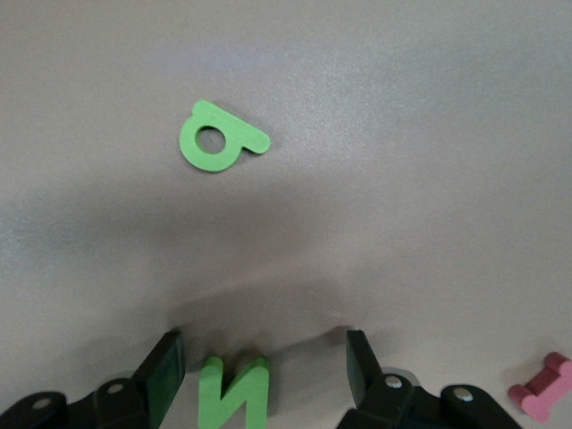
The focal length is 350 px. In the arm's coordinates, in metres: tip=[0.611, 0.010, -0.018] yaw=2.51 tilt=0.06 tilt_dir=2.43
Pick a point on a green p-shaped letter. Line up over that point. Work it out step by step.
Green p-shaped letter: pixel (216, 136)
Going straight down, the gripper lands at: (265, 341)
Gap right in the image ≈ -0.017 m
Gap up in the image ≈ 0.095 m
Image right, in the arm's axes = (cos(yaw), sin(yaw)) = (cos(2.51), sin(2.51)) = (-0.807, 0.590)
Image up, in the arm's axes = (-sin(yaw), cos(yaw)) = (-0.590, -0.807)
Move = gap right × image right + gap up × image up = -0.017 × (-0.807, 0.590) + 0.095 × (-0.590, -0.807) = (-0.042, -0.087) m
New position = tip + move = (0.611, 0.010) + (-0.042, -0.087) = (0.569, -0.077) m
Distance to move = √((-0.042)² + (-0.087)²) = 0.097 m
Lined up before moving (within 0.02 m)? 0.097 ≥ 0.02, so no
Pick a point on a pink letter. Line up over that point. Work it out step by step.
Pink letter: pixel (544, 387)
Going straight down, the gripper lands at: (265, 341)
Gap right in the image ≈ 0.128 m
Gap up in the image ≈ -0.021 m
Image right, in the arm's axes = (cos(yaw), sin(yaw)) = (cos(2.51), sin(2.51)) = (-0.807, 0.590)
Image up, in the arm's axes = (-sin(yaw), cos(yaw)) = (-0.590, -0.807)
Move = gap right × image right + gap up × image up = 0.128 × (-0.807, 0.590) + (-0.021) × (-0.590, -0.807) = (-0.091, 0.092) m
New position = tip + move = (0.611, 0.010) + (-0.091, 0.092) = (0.520, 0.102) m
Distance to move = √((-0.091)² + 0.092²) = 0.129 m
Lined up before moving (within 0.02 m)? 0.129 ≥ 0.02, so no
